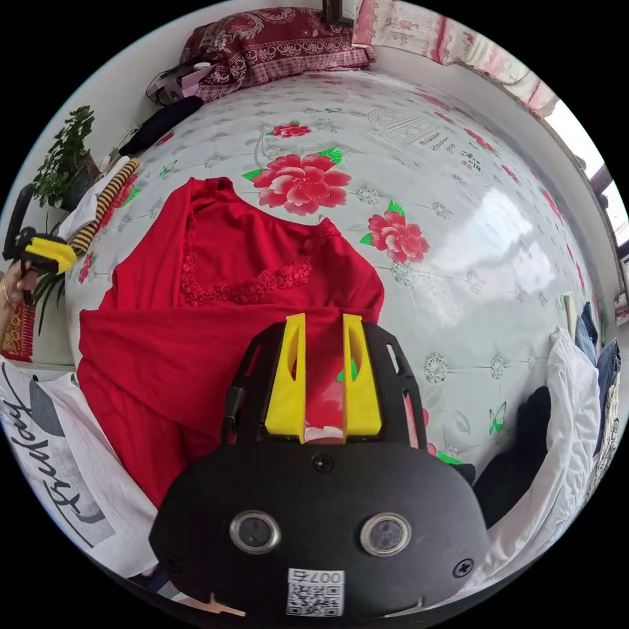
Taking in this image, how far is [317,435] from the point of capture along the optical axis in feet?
0.513

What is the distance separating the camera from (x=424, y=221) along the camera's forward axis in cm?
19.7

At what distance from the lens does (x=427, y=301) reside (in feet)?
0.589

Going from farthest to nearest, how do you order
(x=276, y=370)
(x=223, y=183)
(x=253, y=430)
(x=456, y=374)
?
1. (x=223, y=183)
2. (x=456, y=374)
3. (x=276, y=370)
4. (x=253, y=430)

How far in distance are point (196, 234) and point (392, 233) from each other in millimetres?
244

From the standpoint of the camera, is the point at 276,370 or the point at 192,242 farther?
the point at 192,242

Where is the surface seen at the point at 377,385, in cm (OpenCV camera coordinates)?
(2.6, 2.7, 7.2)

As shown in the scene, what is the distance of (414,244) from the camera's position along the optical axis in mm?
191

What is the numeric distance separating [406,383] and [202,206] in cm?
29.7

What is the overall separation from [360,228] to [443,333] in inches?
5.96

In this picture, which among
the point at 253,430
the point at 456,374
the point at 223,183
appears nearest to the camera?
the point at 253,430

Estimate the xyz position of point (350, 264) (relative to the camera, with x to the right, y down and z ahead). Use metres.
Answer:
(0.033, -0.053, 0.164)

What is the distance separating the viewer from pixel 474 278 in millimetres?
185

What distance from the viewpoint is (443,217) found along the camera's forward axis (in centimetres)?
20.0

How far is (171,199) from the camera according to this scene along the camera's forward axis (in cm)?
18.2

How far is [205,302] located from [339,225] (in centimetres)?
17.2

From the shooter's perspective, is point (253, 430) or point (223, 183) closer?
point (253, 430)

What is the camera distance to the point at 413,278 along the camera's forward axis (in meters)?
0.184

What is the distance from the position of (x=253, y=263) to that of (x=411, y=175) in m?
0.278

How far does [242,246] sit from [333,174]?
165 mm

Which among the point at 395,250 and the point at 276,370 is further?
the point at 395,250

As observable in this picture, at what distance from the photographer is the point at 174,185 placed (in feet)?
0.718

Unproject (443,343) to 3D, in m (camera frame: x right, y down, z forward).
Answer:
(0.141, 0.024, 0.171)
